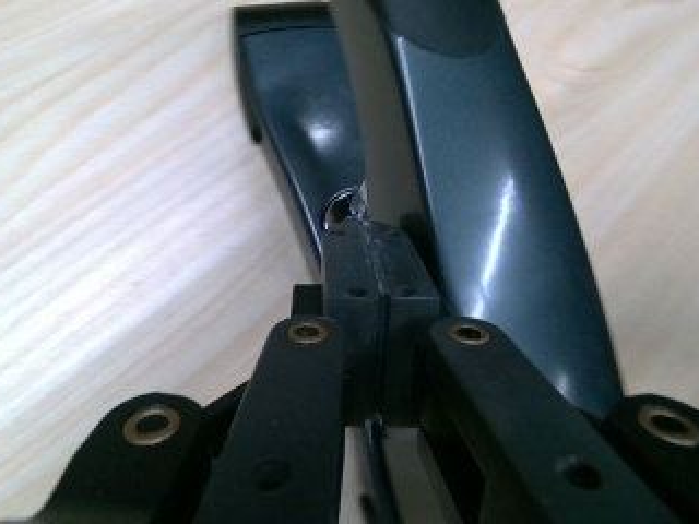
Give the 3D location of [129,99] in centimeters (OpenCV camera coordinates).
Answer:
(-8.3, -6.1, 17.4)

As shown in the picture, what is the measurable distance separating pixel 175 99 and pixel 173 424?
0.15 metres

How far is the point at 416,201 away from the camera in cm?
9.7

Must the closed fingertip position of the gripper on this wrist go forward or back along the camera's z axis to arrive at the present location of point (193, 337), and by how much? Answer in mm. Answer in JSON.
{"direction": "forward", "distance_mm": 40}

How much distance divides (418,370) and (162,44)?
17.0 cm

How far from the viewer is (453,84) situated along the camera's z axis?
0.308ft

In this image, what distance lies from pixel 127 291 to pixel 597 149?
209 mm

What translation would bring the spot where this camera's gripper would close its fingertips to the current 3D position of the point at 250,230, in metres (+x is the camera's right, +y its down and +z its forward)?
(-0.041, -0.013, 0.057)

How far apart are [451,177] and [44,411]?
0.13m

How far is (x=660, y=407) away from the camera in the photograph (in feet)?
0.21

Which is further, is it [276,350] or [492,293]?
[492,293]

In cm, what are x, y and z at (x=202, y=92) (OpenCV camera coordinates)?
(-5.8, -6.6, 18.2)

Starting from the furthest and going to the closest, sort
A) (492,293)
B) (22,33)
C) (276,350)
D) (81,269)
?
(22,33) > (81,269) > (492,293) > (276,350)

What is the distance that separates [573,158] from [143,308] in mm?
191

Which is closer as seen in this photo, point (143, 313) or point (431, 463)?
point (431, 463)

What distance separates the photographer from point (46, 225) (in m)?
0.15

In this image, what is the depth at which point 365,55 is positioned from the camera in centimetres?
10.2

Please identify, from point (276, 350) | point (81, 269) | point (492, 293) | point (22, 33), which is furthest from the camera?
point (22, 33)

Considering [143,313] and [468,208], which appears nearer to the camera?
[468,208]

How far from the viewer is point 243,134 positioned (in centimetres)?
18.1

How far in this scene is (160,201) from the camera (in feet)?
0.54

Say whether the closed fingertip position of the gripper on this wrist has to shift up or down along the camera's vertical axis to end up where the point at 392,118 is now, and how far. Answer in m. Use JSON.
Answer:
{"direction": "up", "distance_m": 0.031}

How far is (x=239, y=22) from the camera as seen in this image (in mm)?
178

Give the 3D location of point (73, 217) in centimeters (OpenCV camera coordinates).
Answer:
(-9.3, -1.5, 15.5)

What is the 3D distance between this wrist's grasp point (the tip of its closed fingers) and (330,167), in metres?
0.07

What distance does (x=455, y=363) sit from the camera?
2.79 inches

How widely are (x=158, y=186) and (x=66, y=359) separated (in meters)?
0.07
